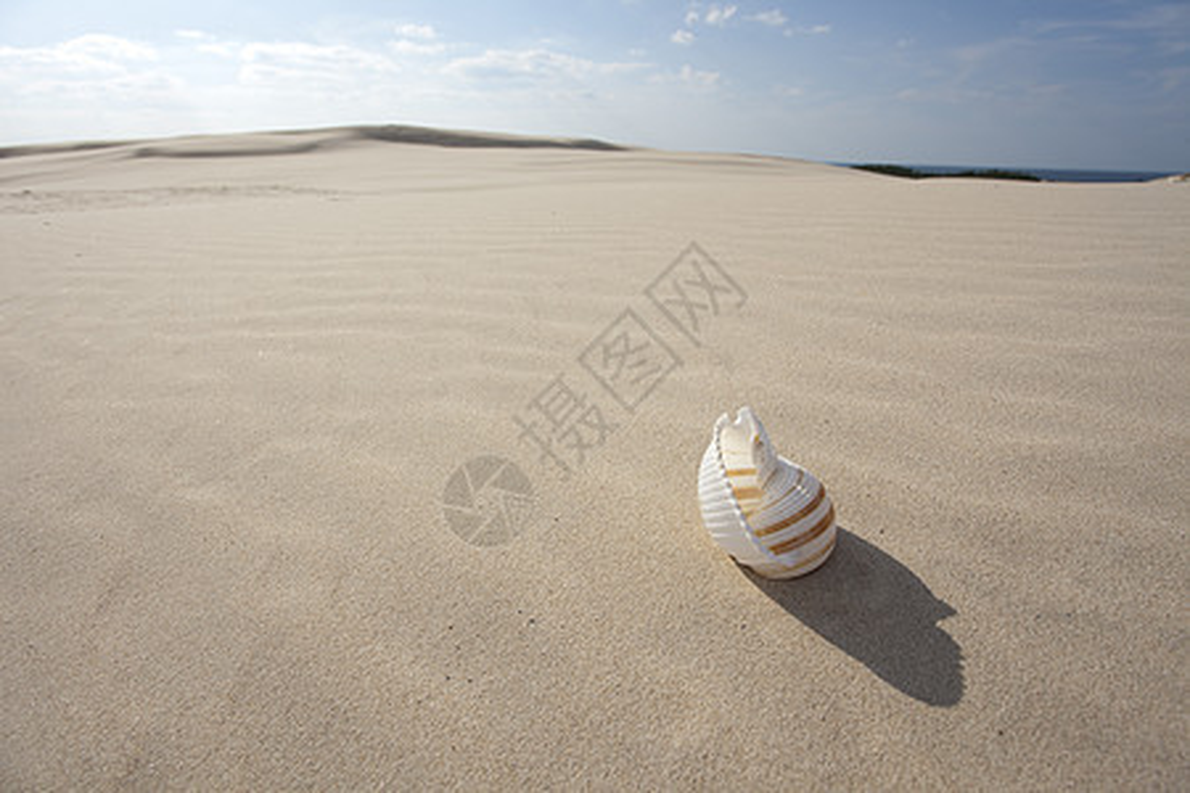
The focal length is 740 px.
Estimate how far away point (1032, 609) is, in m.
0.390
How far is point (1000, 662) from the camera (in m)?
0.368
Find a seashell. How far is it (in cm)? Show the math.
Pixel: (762, 503)
Opposite edges: (715, 424), (810, 569)
Apparent size = √((810 - 715)² + (569 - 424)²) = 173 px
True size ≈ 9.3 cm
Distance = focal length · true size / apparent size = 740 · 9.3 / 173 = 39.8 cm
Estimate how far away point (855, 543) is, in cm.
44.1
